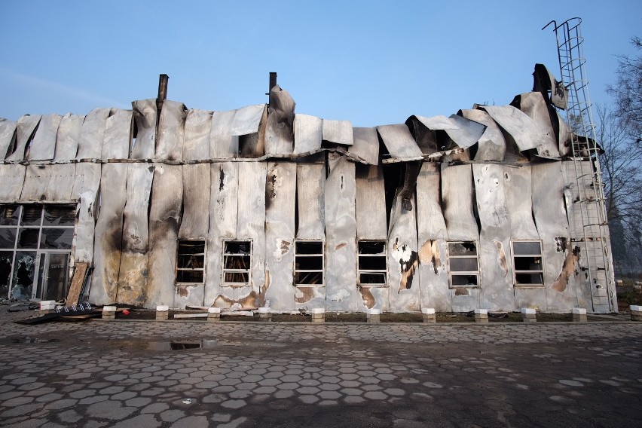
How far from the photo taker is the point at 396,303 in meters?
11.9

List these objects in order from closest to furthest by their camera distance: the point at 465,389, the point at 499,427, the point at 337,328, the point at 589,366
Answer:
the point at 499,427
the point at 465,389
the point at 589,366
the point at 337,328

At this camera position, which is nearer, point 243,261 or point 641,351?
point 641,351

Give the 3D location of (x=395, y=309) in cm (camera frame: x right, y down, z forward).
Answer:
(245, 312, 1182)

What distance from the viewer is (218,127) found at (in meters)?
13.3

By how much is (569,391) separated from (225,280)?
10029mm

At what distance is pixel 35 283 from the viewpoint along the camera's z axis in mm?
13117

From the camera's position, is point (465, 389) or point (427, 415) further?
point (465, 389)

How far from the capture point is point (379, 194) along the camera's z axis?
1273cm

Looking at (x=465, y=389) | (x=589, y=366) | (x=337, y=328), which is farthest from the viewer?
(x=337, y=328)

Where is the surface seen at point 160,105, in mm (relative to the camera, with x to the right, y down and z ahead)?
(-6132, -4150, 13766)

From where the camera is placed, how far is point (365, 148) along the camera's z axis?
41.5ft

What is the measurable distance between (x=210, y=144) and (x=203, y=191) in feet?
5.79

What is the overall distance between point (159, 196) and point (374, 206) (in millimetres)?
7596

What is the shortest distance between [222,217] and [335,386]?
8.87 metres

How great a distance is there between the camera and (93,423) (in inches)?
140

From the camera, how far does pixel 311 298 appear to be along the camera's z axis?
39.0 feet

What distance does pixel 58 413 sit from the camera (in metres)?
3.79

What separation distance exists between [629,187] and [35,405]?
3113 centimetres

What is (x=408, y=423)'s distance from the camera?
3.61 meters

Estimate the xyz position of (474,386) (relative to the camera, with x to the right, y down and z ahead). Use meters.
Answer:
(2.03, 2.28, 4.79)

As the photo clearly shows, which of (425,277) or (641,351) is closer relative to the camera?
(641,351)

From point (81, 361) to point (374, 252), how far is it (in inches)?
348
